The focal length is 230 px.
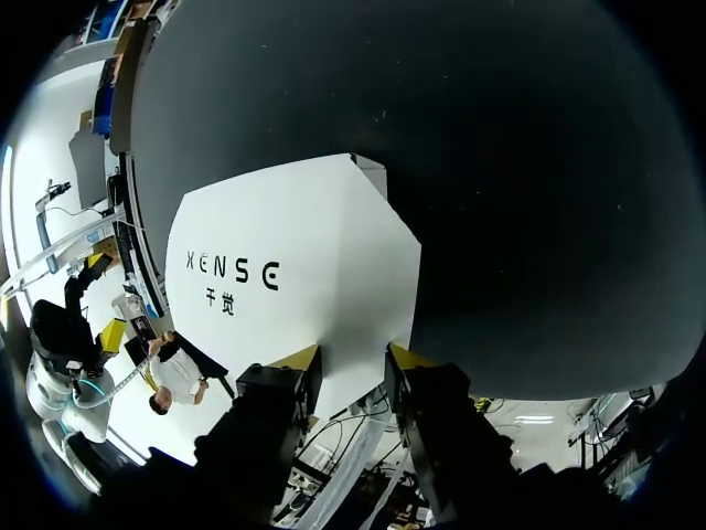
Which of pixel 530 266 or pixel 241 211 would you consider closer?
pixel 530 266

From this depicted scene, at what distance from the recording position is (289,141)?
15.3 cm

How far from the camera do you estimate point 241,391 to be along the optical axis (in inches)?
2.60

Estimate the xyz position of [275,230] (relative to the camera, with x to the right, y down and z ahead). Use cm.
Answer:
(-4.3, -1.9, 12.0)

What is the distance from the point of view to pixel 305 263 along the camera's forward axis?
0.375 ft

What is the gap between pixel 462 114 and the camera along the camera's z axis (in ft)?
0.321

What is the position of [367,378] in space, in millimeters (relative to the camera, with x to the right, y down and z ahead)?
(6, 59, 112)

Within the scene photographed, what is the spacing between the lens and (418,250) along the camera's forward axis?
0.108 m

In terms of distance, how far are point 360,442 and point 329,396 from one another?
2.888 ft

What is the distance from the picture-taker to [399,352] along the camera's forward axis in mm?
98

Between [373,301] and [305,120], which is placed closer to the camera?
[373,301]

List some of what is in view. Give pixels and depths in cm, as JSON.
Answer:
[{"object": "box", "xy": [288, 266], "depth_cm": 11.8}]

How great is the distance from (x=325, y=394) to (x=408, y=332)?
0.059 metres

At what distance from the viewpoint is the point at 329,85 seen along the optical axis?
0.123m

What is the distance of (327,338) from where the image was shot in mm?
114

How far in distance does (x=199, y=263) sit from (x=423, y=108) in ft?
0.622

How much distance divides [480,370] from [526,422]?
1.627 m

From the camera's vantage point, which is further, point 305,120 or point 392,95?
point 305,120
